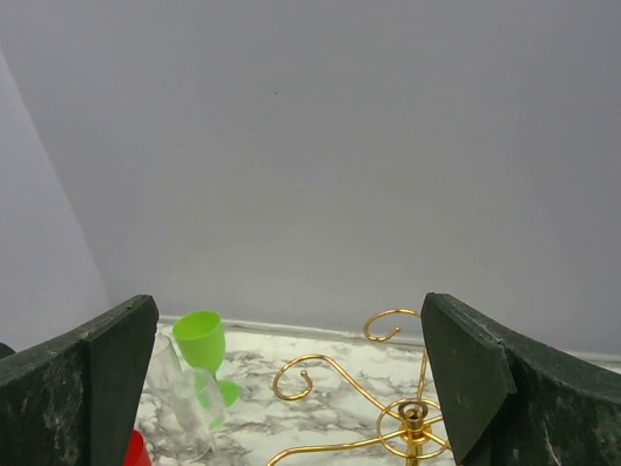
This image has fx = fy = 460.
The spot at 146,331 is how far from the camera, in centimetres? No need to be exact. 14
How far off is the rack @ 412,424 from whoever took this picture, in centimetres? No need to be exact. 34
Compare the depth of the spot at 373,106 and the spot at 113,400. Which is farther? spot at 373,106
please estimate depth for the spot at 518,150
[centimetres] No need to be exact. 70
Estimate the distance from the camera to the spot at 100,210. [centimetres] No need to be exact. 105
